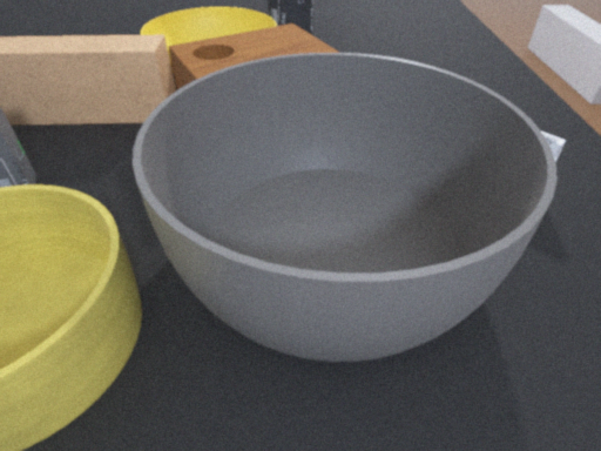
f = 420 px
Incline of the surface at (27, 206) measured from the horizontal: 89 deg
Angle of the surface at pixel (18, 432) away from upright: 4 deg
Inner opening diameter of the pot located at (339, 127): 225 mm
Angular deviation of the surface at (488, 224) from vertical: 17 deg
